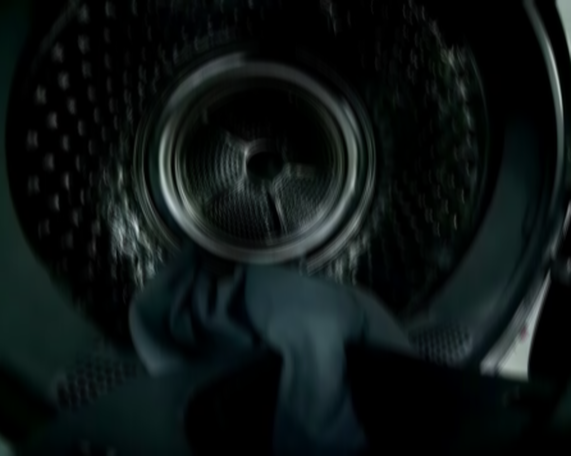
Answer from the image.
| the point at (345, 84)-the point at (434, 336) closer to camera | the point at (434, 336) |
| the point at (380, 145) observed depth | 44.7 cm |
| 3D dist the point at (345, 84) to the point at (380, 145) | 18.3 cm |
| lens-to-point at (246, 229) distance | 50.4 cm |
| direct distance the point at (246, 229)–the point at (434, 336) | 45.5 cm |
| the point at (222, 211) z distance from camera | 48.2 cm |
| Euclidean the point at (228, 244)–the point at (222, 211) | 8.3 cm |
